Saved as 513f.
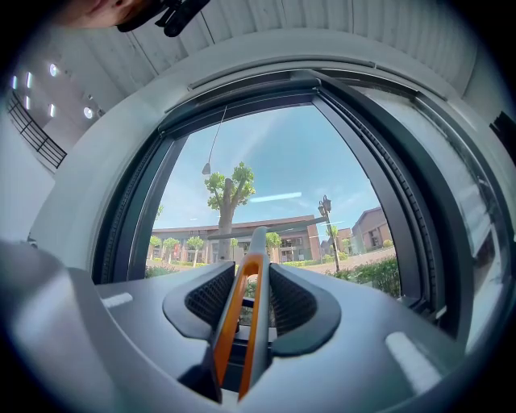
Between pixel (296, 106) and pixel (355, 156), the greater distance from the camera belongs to pixel (296, 106).
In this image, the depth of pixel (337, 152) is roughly 31.1 cm.
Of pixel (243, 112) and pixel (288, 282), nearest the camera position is pixel (288, 282).
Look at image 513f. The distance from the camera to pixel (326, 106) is 34.2 cm.
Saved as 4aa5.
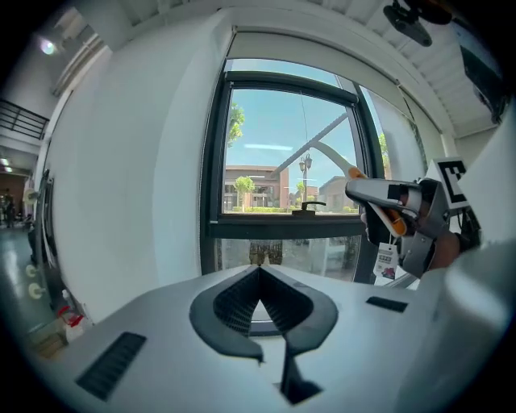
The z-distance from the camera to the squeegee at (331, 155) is 63.8 cm.
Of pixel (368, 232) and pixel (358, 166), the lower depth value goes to pixel (368, 232).
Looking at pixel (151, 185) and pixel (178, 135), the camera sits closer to pixel (151, 185).
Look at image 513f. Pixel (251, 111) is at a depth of 48.4 cm.
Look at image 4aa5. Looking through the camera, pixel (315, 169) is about 63.9 cm away.
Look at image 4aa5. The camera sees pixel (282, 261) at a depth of 62.3 cm.
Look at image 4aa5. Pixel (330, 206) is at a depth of 64.2 cm.
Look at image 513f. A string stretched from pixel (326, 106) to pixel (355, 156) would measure 23.5 cm.
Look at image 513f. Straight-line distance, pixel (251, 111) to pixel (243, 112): 3.7 cm.
